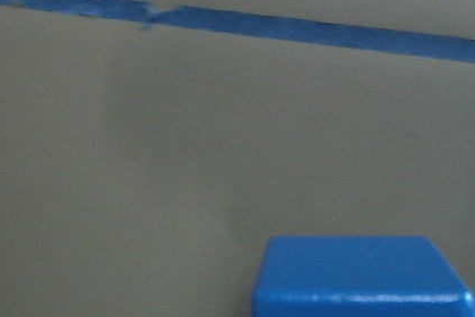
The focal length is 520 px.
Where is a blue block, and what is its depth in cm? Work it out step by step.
Position in the image: (331, 294)
Opposite edges: (252, 296), (472, 296)
Apparent size = 472 − 252 = 220 px
Actual size ≈ 5.6 cm
Distance = focal length × actual size / apparent size = 520 × 5.6 / 220 = 13.2 cm
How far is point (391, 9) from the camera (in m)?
0.224
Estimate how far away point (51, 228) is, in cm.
23.3
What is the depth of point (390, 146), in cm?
22.0
